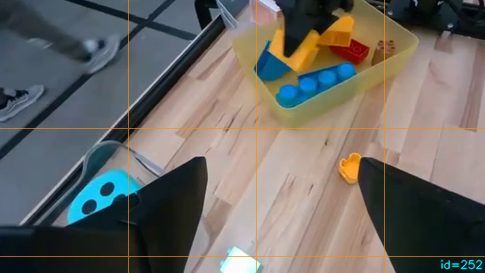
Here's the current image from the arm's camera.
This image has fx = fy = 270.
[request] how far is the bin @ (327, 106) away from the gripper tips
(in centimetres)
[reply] 33.9 cm
